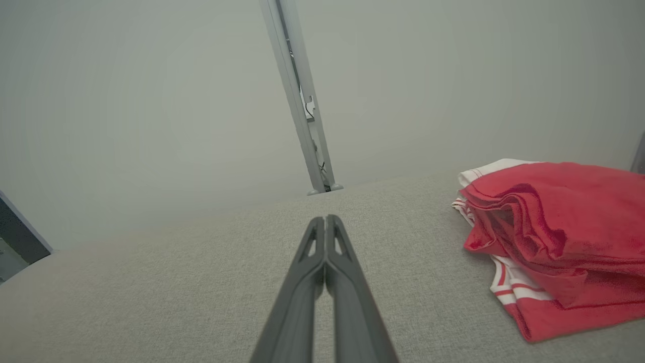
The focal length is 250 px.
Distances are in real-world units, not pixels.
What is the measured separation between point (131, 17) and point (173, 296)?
519mm

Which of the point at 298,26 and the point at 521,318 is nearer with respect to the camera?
the point at 521,318

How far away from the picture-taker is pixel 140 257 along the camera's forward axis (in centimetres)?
41.0

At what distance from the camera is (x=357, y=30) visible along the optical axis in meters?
0.468

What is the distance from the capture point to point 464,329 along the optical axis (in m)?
0.186

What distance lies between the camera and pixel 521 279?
195 mm

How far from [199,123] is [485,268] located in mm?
581

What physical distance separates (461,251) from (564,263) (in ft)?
0.284

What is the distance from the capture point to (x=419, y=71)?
0.499m

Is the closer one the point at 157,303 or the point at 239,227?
the point at 157,303

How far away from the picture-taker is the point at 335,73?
0.505 m

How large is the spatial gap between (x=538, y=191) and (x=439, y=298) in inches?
4.68

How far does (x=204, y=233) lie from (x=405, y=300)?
0.346 m

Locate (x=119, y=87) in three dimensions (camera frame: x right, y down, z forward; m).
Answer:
(-0.446, -0.207, 0.532)

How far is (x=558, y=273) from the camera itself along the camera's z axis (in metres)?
0.176

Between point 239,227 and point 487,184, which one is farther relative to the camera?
point 239,227

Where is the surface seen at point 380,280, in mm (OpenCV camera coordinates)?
(58, 97, 242)

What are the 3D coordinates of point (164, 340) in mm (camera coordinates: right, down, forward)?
(-158, 159, 243)

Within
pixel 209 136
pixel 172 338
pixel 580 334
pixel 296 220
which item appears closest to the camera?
pixel 580 334

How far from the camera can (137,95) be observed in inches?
21.11

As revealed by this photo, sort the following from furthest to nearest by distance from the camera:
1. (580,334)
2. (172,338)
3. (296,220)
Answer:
(296,220) > (172,338) > (580,334)

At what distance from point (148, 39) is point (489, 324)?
2.240 feet

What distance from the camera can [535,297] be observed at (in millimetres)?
180
